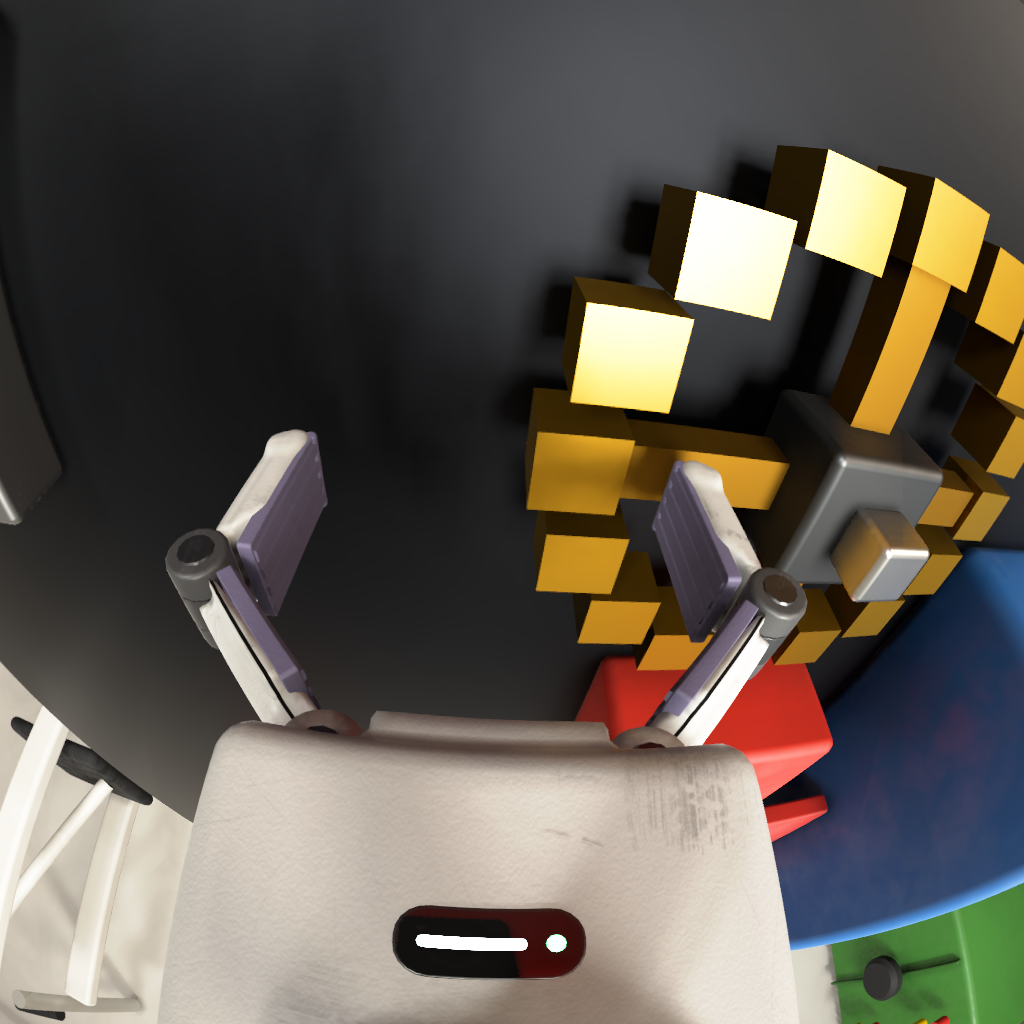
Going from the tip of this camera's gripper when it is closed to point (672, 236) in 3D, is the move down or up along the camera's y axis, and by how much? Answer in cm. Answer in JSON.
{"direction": "up", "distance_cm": 6.2}

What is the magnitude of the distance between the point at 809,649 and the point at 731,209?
21.1 cm

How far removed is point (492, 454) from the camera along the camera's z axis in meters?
0.199

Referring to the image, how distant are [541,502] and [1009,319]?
18.1 centimetres

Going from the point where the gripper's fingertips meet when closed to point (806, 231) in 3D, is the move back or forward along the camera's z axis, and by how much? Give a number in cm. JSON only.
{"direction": "back", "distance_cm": 3.9}

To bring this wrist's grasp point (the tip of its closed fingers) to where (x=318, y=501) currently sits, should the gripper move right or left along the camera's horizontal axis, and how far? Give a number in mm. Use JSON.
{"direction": "left", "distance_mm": 49}

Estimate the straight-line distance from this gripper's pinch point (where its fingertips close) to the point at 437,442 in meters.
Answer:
0.067

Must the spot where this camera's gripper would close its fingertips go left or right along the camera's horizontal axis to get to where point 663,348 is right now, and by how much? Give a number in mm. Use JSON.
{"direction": "right", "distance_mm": 44}

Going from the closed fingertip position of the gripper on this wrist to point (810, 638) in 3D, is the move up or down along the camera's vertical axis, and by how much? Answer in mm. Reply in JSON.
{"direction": "down", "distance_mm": 71}

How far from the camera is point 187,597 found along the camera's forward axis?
86 millimetres

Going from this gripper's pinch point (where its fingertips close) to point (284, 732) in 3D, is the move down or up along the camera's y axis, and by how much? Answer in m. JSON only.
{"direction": "down", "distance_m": 0.036}

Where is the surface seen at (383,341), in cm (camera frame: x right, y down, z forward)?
(-4.6, -6.1, 16.7)

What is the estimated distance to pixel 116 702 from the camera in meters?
0.393

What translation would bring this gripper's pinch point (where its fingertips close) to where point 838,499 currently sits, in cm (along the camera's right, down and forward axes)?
(10.5, 0.5, -0.6)

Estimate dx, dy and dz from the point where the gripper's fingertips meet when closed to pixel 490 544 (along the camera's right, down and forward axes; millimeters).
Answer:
(-5, 24, 96)

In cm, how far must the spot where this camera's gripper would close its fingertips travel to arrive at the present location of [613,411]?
4.5

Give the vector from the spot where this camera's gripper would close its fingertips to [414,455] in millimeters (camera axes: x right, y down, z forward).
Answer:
(-35, -14, 63)

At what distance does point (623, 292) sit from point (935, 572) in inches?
8.14

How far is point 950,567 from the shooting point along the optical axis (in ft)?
0.590

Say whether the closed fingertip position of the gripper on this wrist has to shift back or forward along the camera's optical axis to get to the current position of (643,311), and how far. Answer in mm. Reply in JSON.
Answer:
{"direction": "back", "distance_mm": 22}
